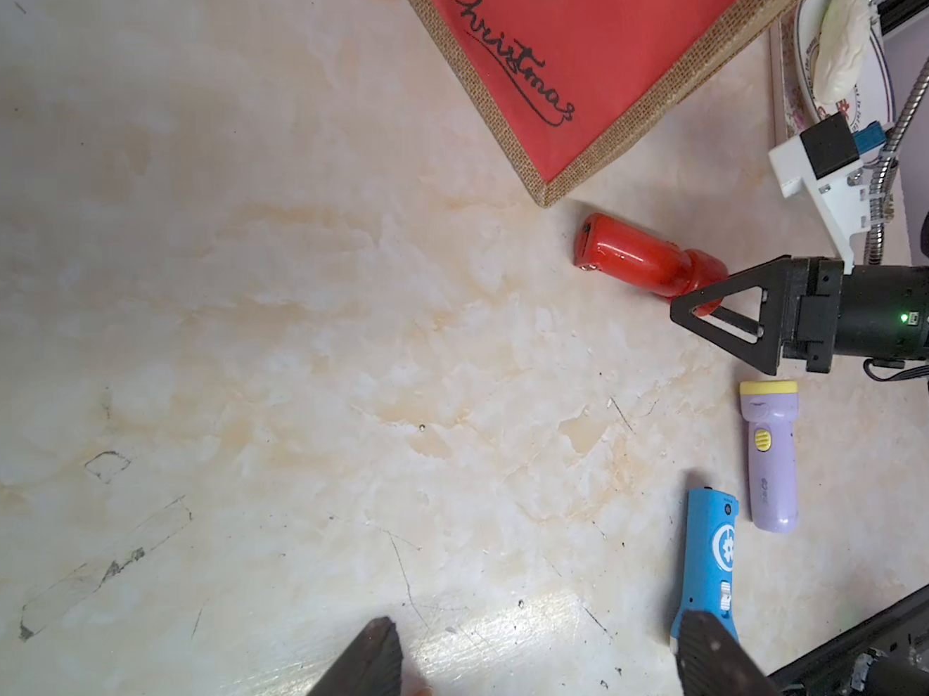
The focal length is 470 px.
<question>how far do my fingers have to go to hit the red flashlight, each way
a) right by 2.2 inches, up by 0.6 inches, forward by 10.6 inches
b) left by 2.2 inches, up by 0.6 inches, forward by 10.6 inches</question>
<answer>a) right by 2.2 inches, up by 0.6 inches, forward by 10.6 inches</answer>
